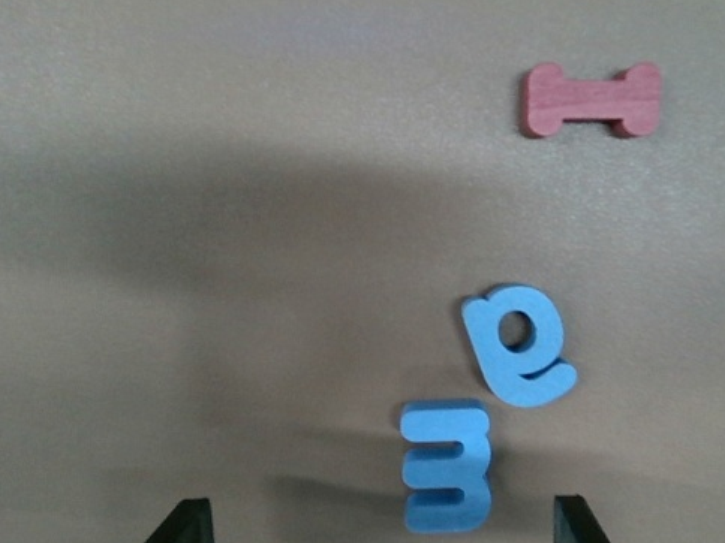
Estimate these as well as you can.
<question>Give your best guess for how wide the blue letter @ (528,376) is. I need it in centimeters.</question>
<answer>2.3cm</answer>
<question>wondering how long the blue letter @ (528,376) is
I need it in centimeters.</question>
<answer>3.4cm</answer>
